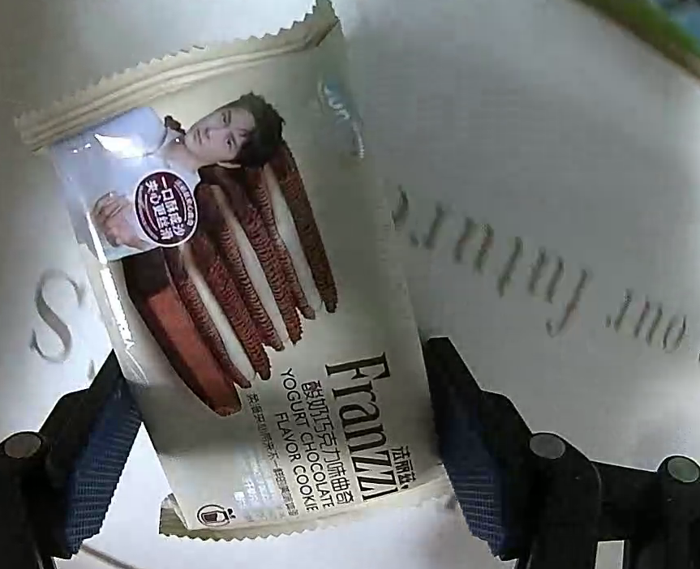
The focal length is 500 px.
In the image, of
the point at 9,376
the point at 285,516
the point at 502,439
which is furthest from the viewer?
the point at 9,376

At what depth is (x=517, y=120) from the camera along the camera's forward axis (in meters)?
0.127

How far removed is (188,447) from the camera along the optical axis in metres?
0.105

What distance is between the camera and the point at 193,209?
91 millimetres

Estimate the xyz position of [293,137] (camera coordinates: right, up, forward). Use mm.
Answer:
(-10, 27, 90)

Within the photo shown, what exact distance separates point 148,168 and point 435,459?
87 mm

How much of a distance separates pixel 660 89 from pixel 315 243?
0.120 metres

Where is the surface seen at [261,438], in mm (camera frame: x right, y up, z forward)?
(-18, -34, 105)

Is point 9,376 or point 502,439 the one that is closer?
point 502,439

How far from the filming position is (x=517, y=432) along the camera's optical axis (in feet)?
0.287

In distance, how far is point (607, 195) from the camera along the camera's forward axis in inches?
5.24

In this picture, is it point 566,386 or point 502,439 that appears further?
point 566,386

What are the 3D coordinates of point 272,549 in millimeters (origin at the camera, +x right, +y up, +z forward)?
(-22, -89, 152)

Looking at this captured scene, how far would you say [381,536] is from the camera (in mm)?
152

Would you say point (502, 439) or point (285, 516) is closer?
point (502, 439)

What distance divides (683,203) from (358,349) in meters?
0.116

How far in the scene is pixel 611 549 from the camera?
0.519ft

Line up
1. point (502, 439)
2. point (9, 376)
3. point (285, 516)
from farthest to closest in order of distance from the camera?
1. point (9, 376)
2. point (285, 516)
3. point (502, 439)

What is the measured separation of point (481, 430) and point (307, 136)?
0.207 ft

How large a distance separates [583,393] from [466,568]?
0.074 meters

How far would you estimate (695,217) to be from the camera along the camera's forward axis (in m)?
0.136

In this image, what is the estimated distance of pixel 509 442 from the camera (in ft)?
0.278

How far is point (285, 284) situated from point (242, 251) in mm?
10
